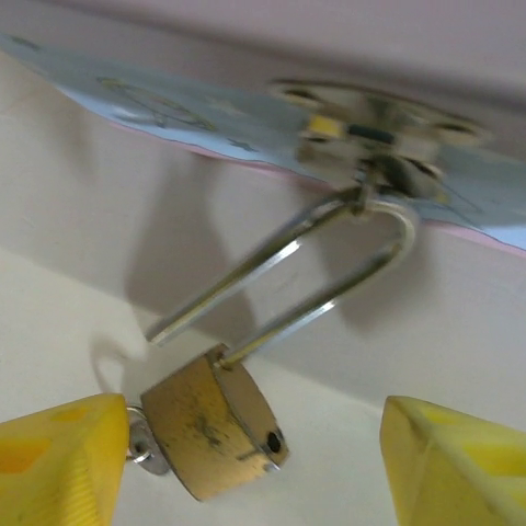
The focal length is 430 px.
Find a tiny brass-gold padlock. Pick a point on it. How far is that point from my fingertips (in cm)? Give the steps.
Where the fingertips would meet: pixel (256, 417), depth ~ 9.4 cm
Tiny brass-gold padlock: pixel (212, 421), depth ~ 9.3 cm
Ahead = object depth - fingertip depth = 9.3 - 9.4 = -0.1 cm
Right of the fingertips ~ -1.0 cm
Down from the fingertips ~ 0.1 cm
Distance = sqrt(ahead**2 + right**2 + down**2) = sqrt((-0.1)**2 + (-1.0)**2 + 0.1**2) = 1.0 cm
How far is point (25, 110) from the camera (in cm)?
13.2
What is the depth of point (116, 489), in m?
0.090
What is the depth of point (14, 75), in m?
0.134
